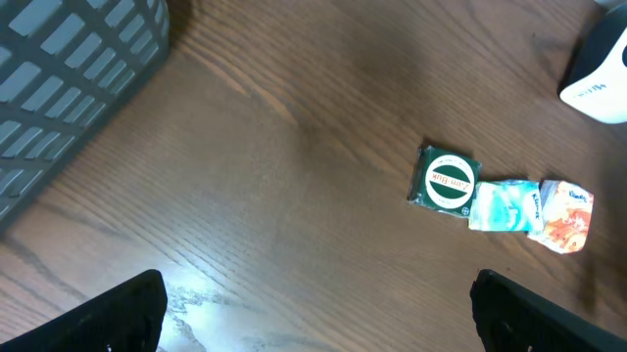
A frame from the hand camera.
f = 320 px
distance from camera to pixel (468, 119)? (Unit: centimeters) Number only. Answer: 37
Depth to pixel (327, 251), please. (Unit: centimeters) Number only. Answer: 33
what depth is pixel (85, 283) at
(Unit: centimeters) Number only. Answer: 30
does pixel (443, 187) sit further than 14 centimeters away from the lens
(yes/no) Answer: yes
